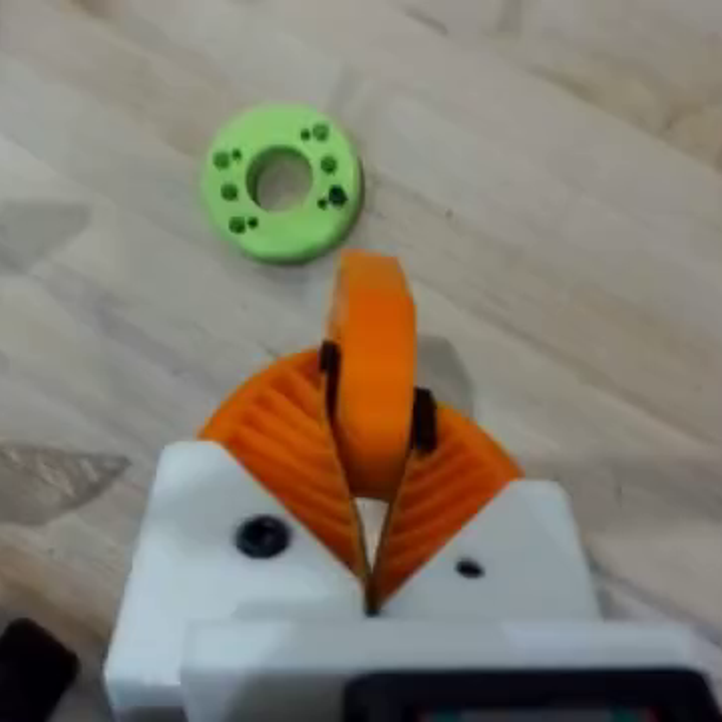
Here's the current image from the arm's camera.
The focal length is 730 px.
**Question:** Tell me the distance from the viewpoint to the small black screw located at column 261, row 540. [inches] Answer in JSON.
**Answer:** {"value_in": 6}

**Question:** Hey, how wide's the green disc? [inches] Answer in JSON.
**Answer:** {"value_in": 4}

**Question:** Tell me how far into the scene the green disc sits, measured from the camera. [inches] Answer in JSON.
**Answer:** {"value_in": 16}

